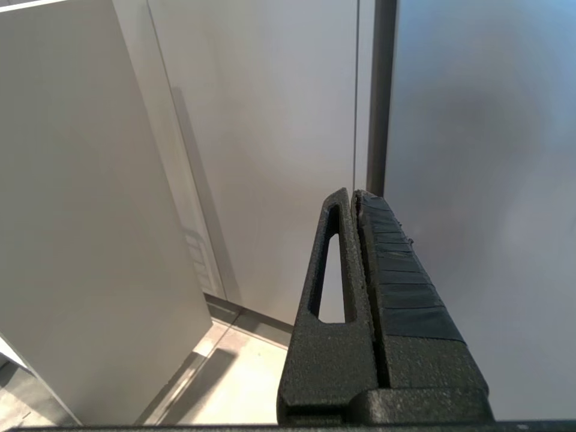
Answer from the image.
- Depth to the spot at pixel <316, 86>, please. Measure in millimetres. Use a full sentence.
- The range from the camera to the spot at pixel <316, 86> is 499mm.
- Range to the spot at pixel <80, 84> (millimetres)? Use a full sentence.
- The spot at pixel <80, 84> appears at a camera distance of 499mm.
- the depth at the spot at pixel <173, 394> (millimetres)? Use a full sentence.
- Seen from the camera, the spot at pixel <173, 394> lies at a depth of 885mm.
